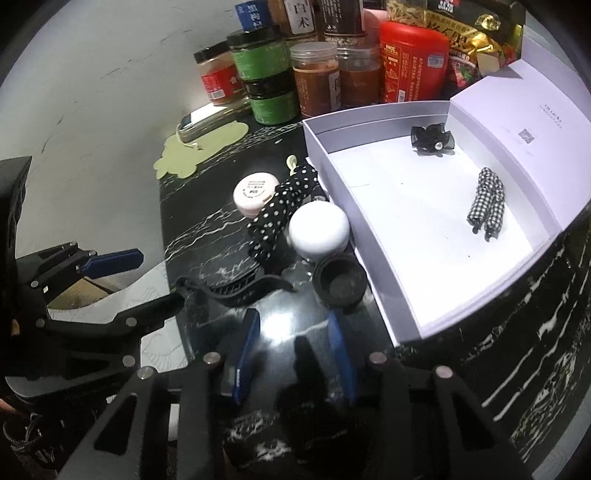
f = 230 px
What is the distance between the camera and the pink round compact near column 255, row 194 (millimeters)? 202 millimeters, roughly.
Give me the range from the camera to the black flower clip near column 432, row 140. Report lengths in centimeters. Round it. Depth: 20 centimeters.
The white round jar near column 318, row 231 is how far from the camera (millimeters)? The depth is 164 millimeters.
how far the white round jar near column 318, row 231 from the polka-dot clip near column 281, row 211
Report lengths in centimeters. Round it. The distance is about 4 centimeters.
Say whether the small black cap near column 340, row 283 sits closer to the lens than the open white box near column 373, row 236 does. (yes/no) No.
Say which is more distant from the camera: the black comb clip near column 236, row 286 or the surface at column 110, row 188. My answer is the surface at column 110, row 188.
